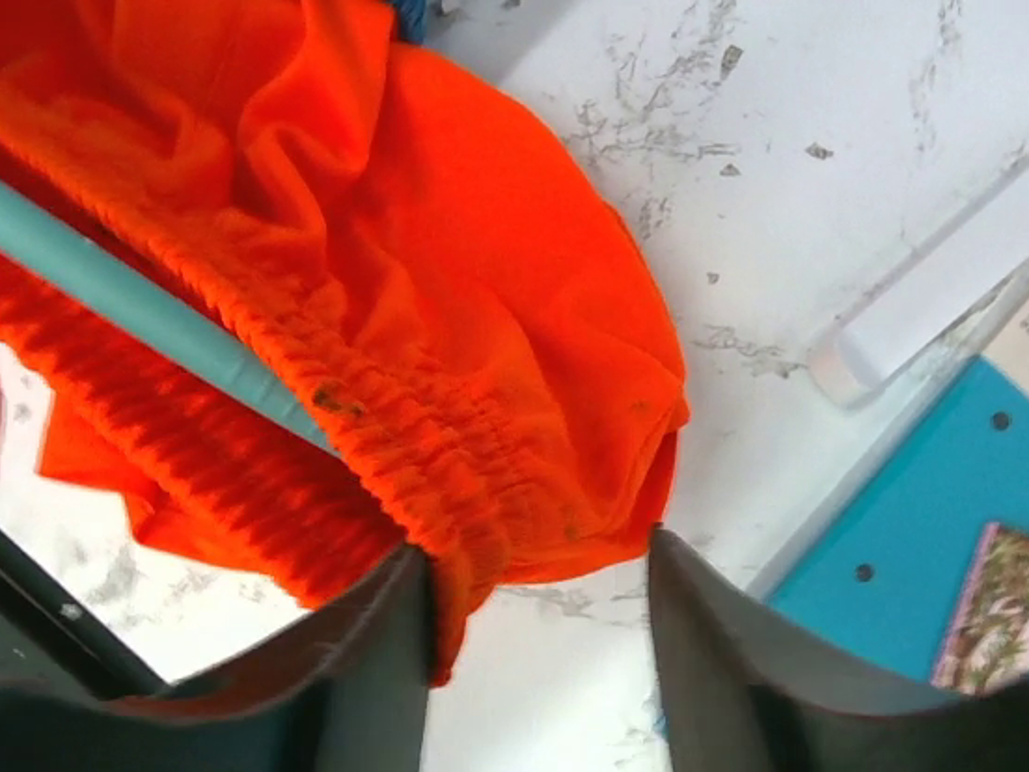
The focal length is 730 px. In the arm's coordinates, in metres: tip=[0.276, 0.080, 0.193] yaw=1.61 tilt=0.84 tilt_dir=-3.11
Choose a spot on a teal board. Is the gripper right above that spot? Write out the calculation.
Teal board: at (931, 523)
Where the gripper would land: (543, 516)
Error right in the image ≈ 0.167 m
Error up in the image ≈ -0.016 m
Image right, in the arm's axes = (cos(yaw), sin(yaw)) = (cos(1.61), sin(1.61)) = (-0.039, 0.999)
Image up, in the arm's axes = (-sin(yaw), cos(yaw)) = (-0.999, -0.039)
Move = error right × image right + error up × image up = 0.167 × (-0.039, 0.999) + (-0.016) × (-0.999, -0.039) = (0.009, 0.167) m
Goal = tip + move = (0.276, 0.080) + (0.009, 0.167) = (0.285, 0.247) m
Length of the move = √(0.009² + 0.167²) = 0.167 m
Lined up (within 0.02 m)? 0.167 ≥ 0.02, so no
